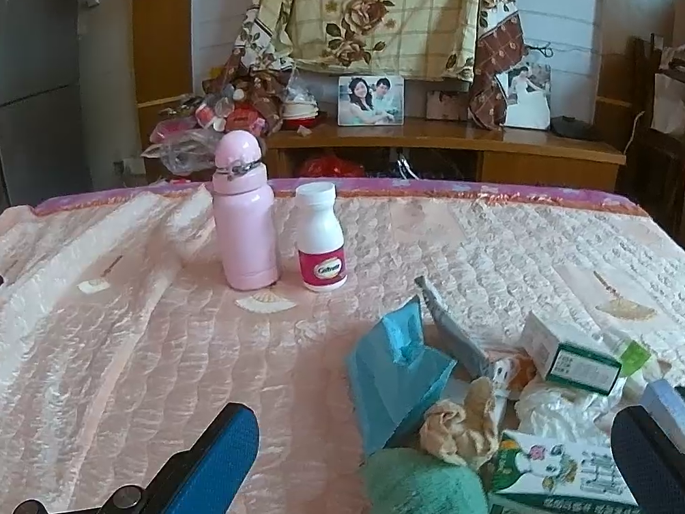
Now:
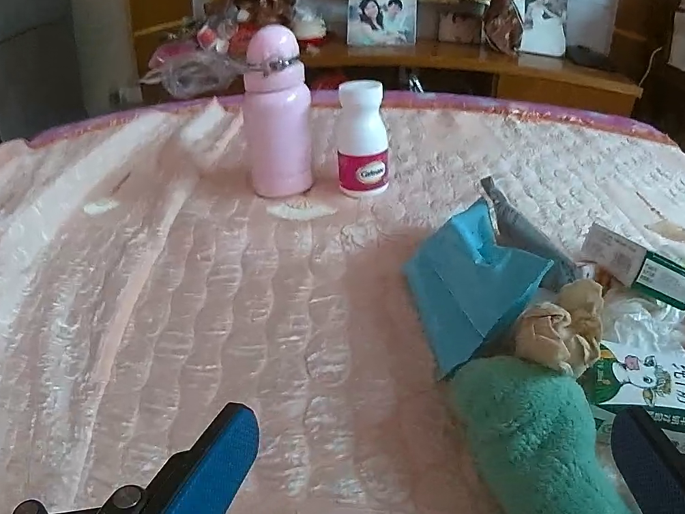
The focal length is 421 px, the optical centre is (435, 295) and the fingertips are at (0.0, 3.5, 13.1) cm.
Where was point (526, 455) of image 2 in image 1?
out of view
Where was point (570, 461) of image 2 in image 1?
out of view
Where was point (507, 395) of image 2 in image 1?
[399, 483]
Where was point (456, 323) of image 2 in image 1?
[379, 415]
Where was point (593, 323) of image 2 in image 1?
[485, 419]
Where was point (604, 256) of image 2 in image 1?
[532, 346]
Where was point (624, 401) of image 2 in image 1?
[521, 489]
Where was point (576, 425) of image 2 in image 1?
[460, 512]
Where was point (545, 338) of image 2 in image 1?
[434, 434]
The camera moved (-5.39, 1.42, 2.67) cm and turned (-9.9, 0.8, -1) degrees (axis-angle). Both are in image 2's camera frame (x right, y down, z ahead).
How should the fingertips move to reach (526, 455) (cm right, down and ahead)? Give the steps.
In image 1: out of view, so can't triangulate
Depth ~ 16.9 cm
Right of the camera ~ 3.9 cm
Down from the camera ~ 6.9 cm
Offset = (right, down, depth) - fingertips = (3.9, 6.9, 16.9) - (0.0, 3.5, 13.1) = (3.9, 3.4, 3.8) cm
Between the fingers? no
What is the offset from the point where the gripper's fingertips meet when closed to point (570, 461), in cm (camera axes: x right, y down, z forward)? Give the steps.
In image 1: out of view, so can't triangulate
Depth ~ 16.2 cm
Right of the camera ~ 5.7 cm
Down from the camera ~ 7.0 cm
Offset = (right, down, depth) - fingertips = (5.7, 7.0, 16.2) - (0.0, 3.5, 13.1) = (5.7, 3.5, 3.1) cm
Between the fingers? no
